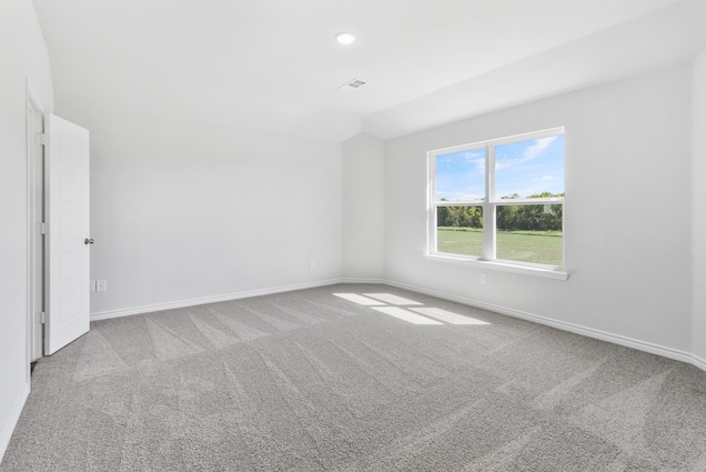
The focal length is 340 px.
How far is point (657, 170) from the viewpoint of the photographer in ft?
9.40

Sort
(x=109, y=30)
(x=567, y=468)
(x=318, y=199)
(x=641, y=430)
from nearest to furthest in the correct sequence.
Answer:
(x=567, y=468) < (x=641, y=430) < (x=109, y=30) < (x=318, y=199)

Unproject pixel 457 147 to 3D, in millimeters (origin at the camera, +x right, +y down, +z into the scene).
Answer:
(1395, -1182, 4576)

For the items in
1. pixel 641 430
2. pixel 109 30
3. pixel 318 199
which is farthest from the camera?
pixel 318 199

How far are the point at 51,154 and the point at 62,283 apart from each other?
1105mm

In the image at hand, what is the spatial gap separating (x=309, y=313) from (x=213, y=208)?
1.88 meters

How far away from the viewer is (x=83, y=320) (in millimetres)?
3288

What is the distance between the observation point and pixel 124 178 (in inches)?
152

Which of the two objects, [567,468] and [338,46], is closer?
[567,468]

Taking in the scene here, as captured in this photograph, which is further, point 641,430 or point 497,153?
point 497,153

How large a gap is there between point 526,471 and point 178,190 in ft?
14.0

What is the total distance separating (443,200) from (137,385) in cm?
411

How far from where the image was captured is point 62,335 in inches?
118

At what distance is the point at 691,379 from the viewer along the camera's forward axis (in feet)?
8.00

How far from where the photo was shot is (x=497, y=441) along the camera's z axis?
69.7 inches

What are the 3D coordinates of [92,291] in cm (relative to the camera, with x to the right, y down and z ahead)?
(-281, 60, 370)

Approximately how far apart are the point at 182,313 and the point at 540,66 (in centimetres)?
452

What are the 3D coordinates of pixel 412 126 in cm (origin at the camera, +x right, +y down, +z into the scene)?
(85, -157, 492)

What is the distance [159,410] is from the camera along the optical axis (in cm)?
204

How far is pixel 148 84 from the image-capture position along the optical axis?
362cm

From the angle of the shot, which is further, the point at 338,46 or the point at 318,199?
the point at 318,199

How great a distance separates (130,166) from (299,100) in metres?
2.12

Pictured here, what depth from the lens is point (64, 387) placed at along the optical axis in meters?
2.31
